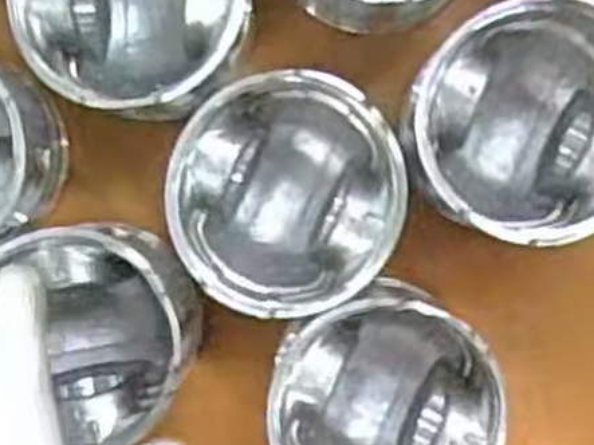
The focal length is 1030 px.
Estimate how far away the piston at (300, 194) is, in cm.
41.3
